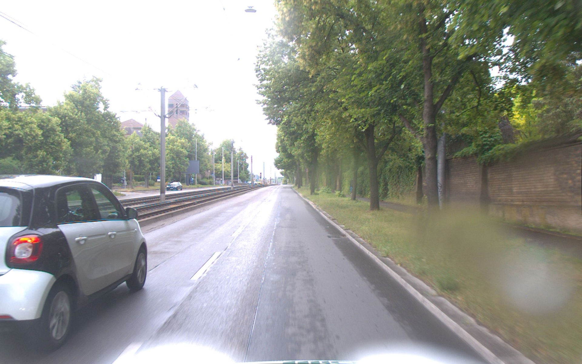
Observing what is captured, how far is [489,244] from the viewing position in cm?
1005

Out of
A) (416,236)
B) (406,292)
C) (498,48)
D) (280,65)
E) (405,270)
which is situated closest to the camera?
(406,292)

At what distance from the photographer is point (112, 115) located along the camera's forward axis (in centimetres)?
5090

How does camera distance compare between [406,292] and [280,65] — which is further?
[280,65]

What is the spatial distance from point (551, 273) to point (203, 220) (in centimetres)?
1289

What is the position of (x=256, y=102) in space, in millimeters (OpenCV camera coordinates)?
(-1762, -3290, 21963)

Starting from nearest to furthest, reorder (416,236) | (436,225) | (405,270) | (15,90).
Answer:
1. (405,270)
2. (416,236)
3. (436,225)
4. (15,90)

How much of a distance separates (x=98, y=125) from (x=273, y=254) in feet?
149

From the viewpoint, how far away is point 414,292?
266 inches

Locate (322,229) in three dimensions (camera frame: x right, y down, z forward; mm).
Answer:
(858, 1503, 15391)

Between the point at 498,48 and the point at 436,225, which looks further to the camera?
the point at 436,225

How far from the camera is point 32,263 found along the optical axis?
3.92 meters

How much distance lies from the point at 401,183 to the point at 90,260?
2843 centimetres

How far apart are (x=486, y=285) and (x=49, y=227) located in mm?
5052

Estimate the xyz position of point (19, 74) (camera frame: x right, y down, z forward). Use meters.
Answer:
(-19.98, -7.23, 35.37)

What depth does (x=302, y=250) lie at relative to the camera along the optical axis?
35.0 feet

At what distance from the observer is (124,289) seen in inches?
240

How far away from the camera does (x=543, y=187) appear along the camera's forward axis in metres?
14.5

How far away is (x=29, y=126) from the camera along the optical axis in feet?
108

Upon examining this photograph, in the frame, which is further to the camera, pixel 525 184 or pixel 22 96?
pixel 22 96

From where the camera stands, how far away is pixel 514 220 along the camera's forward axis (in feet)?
50.8

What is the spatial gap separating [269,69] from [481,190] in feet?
33.8

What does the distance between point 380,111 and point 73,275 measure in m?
11.8
